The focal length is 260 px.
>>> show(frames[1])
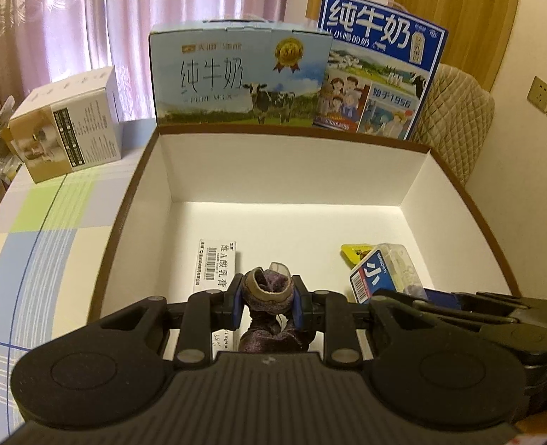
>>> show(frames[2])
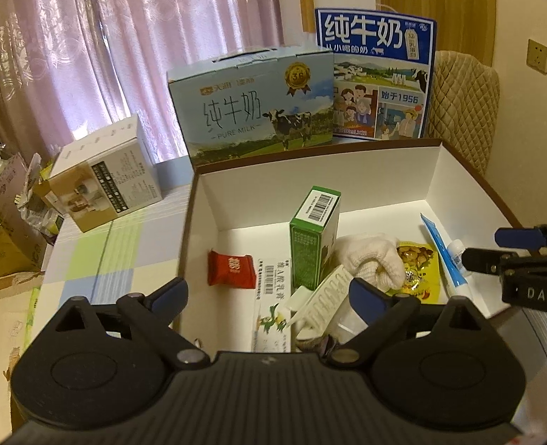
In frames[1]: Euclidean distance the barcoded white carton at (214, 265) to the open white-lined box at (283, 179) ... 13.6 centimetres.
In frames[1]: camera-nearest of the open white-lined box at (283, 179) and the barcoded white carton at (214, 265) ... The barcoded white carton.
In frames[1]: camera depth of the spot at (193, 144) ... 27.0 centimetres.
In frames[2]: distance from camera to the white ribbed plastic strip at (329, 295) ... 24.6 centimetres.
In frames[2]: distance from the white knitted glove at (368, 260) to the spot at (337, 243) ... 4.2 centimetres.
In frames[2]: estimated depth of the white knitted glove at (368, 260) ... 26.7 centimetres.
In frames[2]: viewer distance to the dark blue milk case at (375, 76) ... 41.8 centimetres.
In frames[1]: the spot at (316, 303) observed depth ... 10.6 centimetres.
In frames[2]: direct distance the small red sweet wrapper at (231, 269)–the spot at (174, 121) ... 121.6 centimetres.
